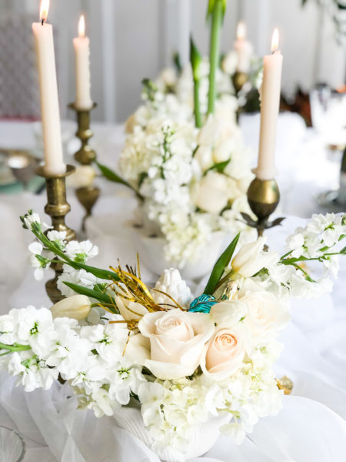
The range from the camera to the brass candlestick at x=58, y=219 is 44 inches.
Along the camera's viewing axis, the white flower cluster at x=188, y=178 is 48 inches out.
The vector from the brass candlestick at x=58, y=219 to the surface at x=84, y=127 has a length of 14 inches.
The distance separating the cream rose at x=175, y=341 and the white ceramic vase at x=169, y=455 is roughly 6 inches.
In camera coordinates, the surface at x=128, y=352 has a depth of 34 inches.
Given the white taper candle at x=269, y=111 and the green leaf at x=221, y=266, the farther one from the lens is the white taper candle.
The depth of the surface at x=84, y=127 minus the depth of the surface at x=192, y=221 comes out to 8 inches.
